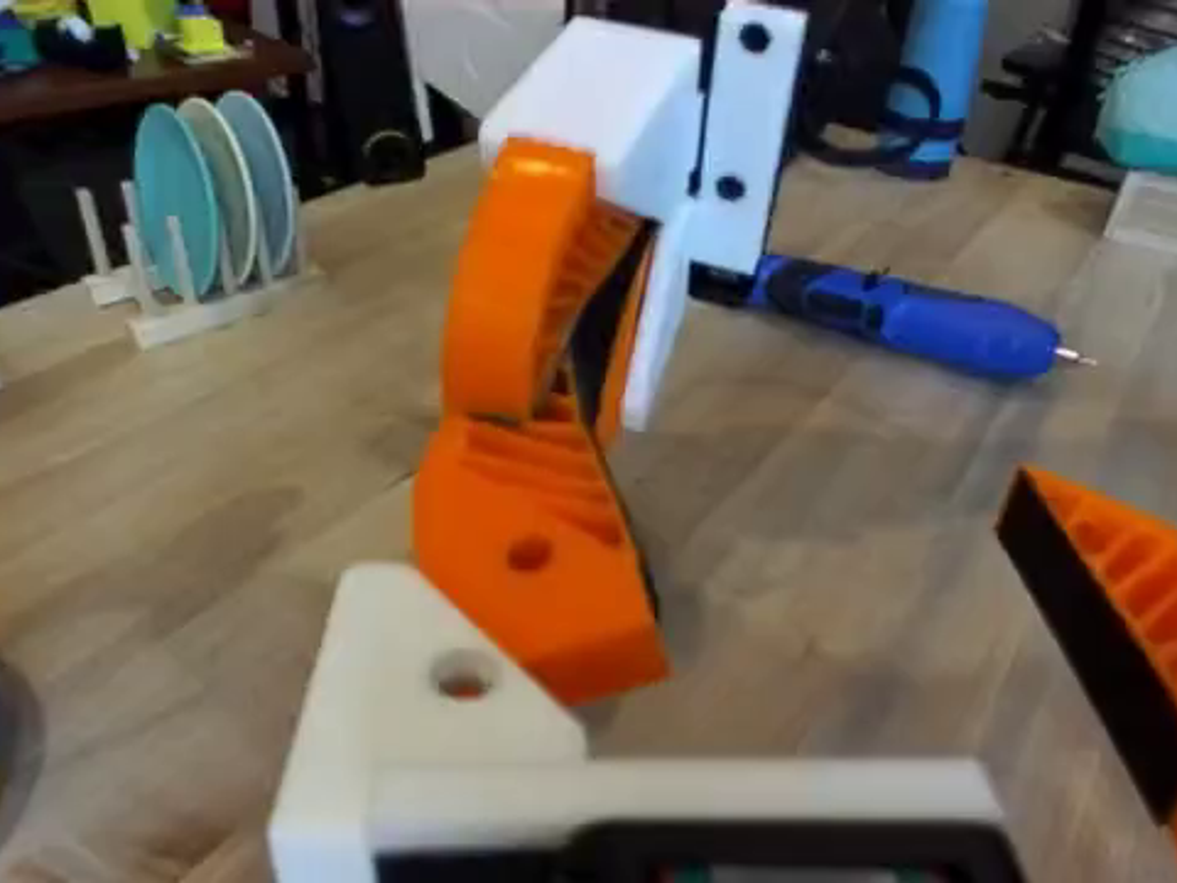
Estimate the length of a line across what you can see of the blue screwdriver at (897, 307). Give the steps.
True size ≈ 4.3 cm
Opposite edges: (888, 348), (904, 281)
Apparent size = √((904 − 888)² + (348 − 281)²) = 69 px
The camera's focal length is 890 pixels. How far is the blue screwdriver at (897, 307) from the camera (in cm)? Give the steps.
Distance from the camera = focal length × true size / apparent size = 890 × 4.3 / 69 = 55.5 cm
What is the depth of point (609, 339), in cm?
22.1
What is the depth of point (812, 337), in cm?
59.2
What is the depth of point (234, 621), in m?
0.370
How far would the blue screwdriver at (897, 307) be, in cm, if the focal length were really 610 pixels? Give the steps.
Distance from the camera = focal length × true size / apparent size = 610 × 4.3 / 69 = 38.0 cm
